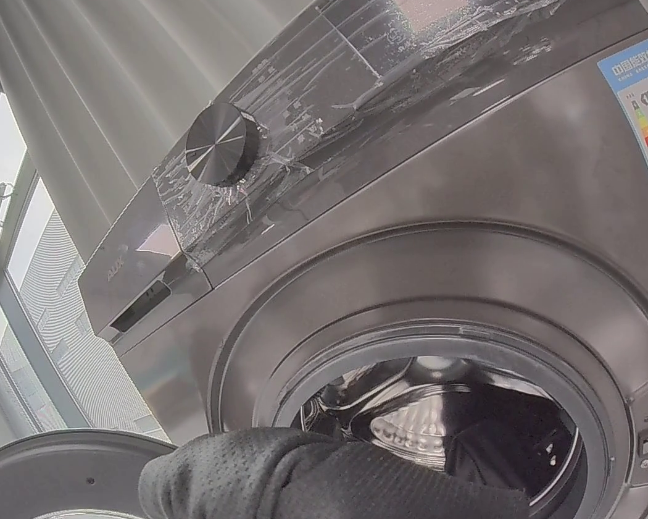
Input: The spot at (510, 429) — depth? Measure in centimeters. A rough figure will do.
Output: Approx. 43 cm.
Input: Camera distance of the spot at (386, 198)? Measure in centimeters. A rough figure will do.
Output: Approx. 20 cm.
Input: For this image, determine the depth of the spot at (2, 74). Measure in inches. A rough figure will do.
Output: Approx. 40 in.
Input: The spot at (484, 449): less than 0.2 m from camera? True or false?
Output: False.
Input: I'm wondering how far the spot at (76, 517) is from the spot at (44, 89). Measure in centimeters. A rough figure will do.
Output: Approx. 148 cm.
